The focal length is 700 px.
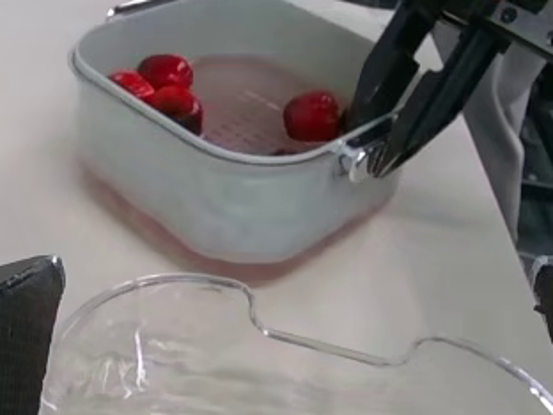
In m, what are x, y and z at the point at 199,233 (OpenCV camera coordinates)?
(-0.034, 0.011, 0.308)

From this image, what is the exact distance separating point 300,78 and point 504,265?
157mm

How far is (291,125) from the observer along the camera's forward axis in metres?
0.380

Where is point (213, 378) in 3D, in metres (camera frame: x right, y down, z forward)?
(-0.026, 0.070, 0.281)

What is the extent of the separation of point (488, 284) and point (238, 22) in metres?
0.206

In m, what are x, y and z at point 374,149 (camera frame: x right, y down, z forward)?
(0.043, -0.025, 0.312)

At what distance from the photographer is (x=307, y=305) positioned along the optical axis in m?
0.322

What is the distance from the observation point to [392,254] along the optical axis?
1.192 ft

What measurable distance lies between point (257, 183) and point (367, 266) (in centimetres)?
9.5

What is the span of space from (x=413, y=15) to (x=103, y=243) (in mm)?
178

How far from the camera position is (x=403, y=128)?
0.307 metres

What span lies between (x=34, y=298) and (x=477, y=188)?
0.375m

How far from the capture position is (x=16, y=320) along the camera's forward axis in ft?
0.261

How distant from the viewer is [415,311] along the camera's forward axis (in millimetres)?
331

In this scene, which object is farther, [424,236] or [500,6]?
[424,236]

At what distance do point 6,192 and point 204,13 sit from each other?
15.3 cm

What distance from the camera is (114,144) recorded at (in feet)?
1.043

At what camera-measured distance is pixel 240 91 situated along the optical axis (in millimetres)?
417

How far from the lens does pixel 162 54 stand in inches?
15.56
